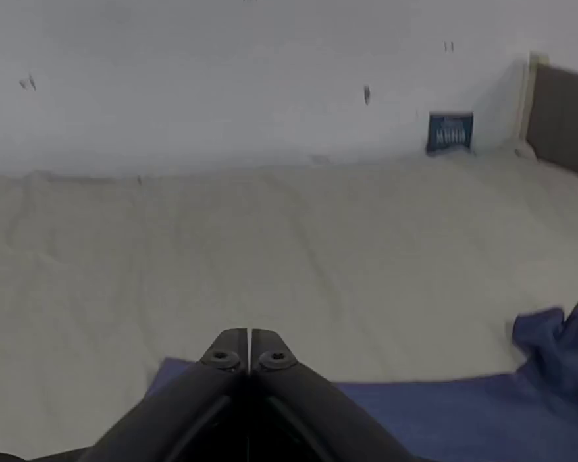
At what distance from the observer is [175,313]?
49.4cm

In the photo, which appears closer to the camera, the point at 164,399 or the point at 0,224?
the point at 164,399

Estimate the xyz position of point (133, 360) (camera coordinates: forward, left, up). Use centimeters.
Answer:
(41.4, 18.1, -16.2)

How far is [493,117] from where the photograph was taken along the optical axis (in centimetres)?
115.0

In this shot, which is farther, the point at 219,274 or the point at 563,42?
the point at 563,42

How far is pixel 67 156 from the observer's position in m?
0.960

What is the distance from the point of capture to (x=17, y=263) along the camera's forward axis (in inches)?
21.27

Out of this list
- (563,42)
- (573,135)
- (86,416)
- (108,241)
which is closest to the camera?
(86,416)

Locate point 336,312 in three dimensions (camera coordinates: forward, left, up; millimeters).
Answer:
(509, -66, -113)

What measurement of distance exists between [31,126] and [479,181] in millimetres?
1266

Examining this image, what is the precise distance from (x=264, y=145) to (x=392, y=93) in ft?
1.363

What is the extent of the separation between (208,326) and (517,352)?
1.340ft

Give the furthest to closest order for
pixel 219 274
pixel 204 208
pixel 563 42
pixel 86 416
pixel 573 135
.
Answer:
pixel 563 42 → pixel 573 135 → pixel 204 208 → pixel 219 274 → pixel 86 416

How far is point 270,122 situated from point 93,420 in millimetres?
872

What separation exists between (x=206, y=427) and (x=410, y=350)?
1.396 ft

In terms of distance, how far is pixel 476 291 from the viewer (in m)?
0.539

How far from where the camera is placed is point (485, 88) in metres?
1.091

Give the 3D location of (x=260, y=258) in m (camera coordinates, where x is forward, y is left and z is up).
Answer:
(0.618, 0.046, -0.046)

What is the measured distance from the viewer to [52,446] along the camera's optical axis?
11.73 inches

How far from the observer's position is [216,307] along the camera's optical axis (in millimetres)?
510

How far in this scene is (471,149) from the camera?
46.81 inches

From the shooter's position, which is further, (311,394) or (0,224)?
(0,224)

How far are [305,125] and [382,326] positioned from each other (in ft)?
2.331
